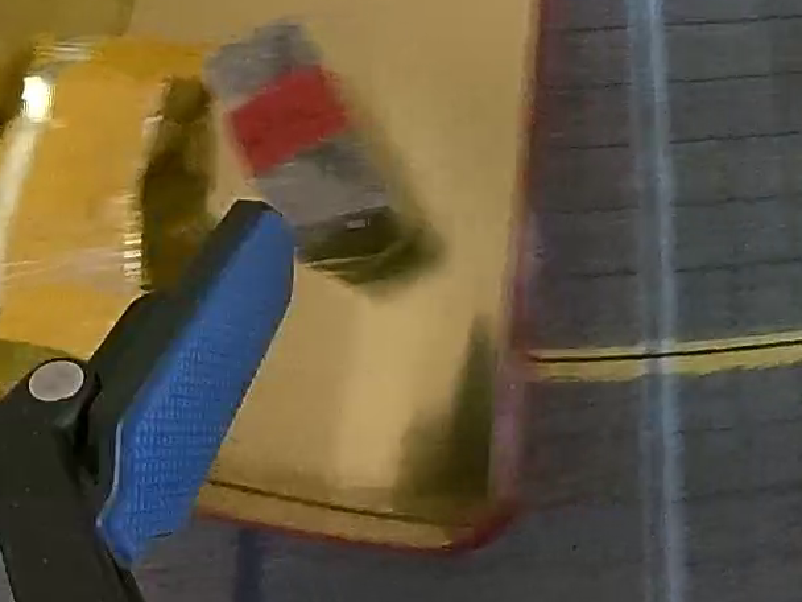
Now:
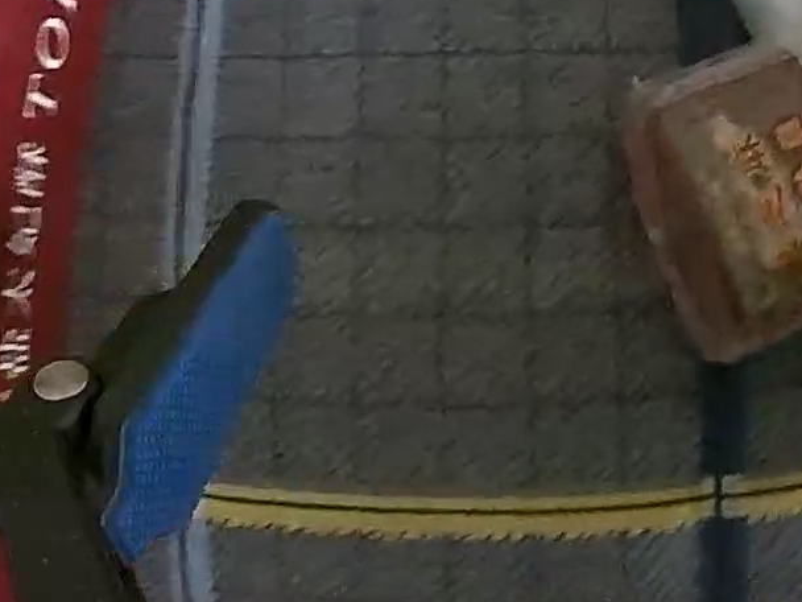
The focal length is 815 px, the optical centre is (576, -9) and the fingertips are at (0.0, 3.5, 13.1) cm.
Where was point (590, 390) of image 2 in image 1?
out of view
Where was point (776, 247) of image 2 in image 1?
out of view
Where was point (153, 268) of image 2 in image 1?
[626, 181]
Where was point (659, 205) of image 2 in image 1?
out of view
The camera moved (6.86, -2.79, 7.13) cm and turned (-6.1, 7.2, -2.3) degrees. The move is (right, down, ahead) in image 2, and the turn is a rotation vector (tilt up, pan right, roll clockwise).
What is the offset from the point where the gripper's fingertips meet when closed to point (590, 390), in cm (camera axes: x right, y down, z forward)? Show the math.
Match in image 1: out of view, so can't triangulate
Depth ≈ 13.7 cm
Right of the camera ≈ 0.3 cm
Down from the camera ≈ 7.3 cm
From the fingertips = (right, down, depth) − fingertips = (0.3, 7.3, 13.7) − (0.0, 3.5, 13.1) = (0.3, 3.8, 0.6) cm
If I closed now, would that point be between the fingertips? no
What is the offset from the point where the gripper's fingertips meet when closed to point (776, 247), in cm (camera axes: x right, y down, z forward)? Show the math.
Match in image 1: out of view, so can't triangulate
Depth ≈ 12.8 cm
Right of the camera ≈ 3.3 cm
Down from the camera ≈ 4.3 cm
From the fingertips = (right, down, depth) − fingertips = (3.3, 4.3, 12.8) − (0.0, 3.5, 13.1) = (3.3, 0.8, -0.3) cm
If I closed now, would that point be between the fingertips? maybe
